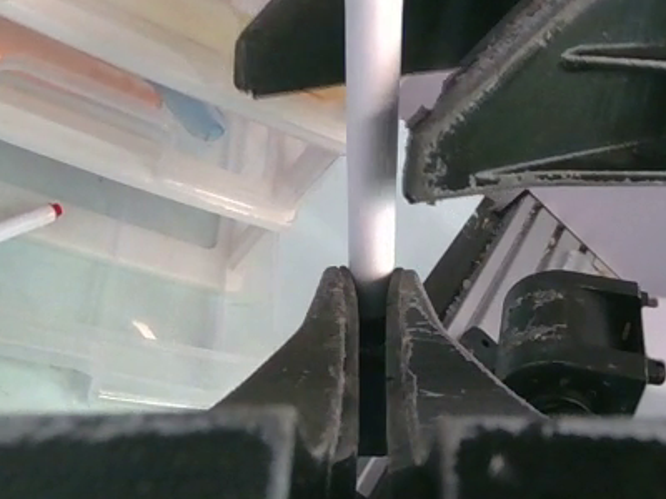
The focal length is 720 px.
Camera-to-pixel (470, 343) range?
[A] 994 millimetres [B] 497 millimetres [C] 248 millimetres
[B]
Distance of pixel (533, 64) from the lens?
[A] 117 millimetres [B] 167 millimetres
[A]
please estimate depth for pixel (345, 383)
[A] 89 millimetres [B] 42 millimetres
[A]
